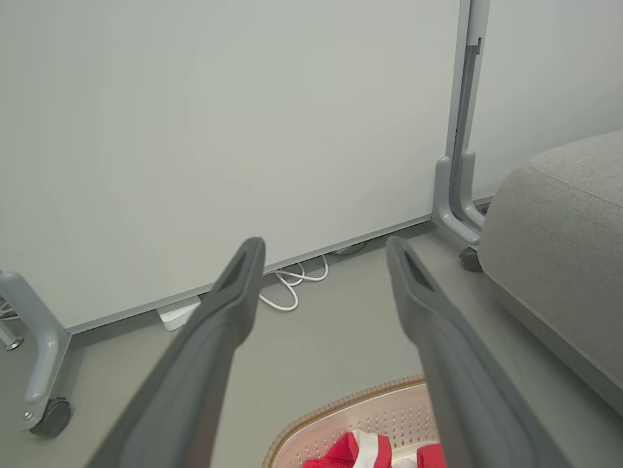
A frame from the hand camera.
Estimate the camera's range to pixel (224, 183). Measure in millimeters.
651 mm.
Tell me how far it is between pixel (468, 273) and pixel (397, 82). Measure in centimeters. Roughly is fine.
49 cm.
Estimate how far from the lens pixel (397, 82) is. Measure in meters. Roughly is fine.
0.65 m.
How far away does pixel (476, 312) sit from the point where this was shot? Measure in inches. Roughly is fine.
27 in.
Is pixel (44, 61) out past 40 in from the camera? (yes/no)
No.
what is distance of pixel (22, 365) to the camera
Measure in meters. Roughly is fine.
0.75 m.
